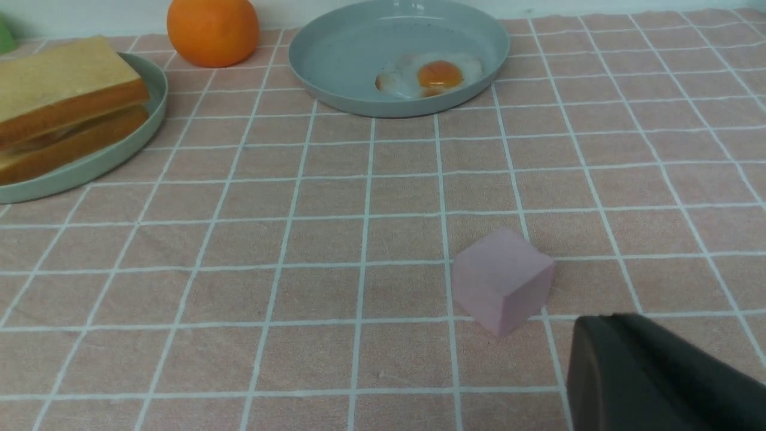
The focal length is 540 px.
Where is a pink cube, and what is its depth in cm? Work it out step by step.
Location: (502, 278)
Endpoints: (469, 315), (531, 244)
Size in pixels = √((531 - 469)² + (315 - 244)²) = 94 px
True size ≈ 4.8 cm
Distance from the camera = focal length · true size / size in pixels = 540 · 4.8 / 94 = 27.6 cm
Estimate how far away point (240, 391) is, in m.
0.257
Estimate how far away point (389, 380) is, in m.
0.257
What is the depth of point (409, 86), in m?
0.436
